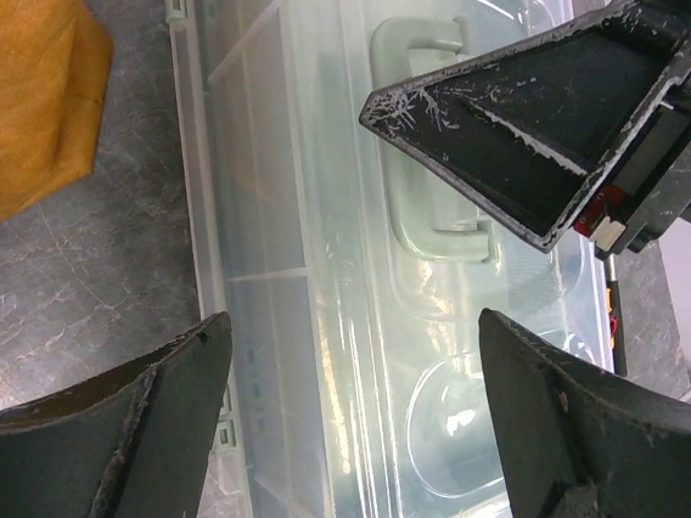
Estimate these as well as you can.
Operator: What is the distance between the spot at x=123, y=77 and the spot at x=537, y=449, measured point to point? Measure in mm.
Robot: 369 mm
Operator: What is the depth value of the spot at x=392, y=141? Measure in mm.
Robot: 163 mm
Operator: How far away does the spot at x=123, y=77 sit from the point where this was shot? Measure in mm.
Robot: 354 mm
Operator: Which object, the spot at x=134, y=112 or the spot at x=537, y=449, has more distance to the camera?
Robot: the spot at x=134, y=112
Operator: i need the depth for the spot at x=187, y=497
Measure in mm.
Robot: 112 mm
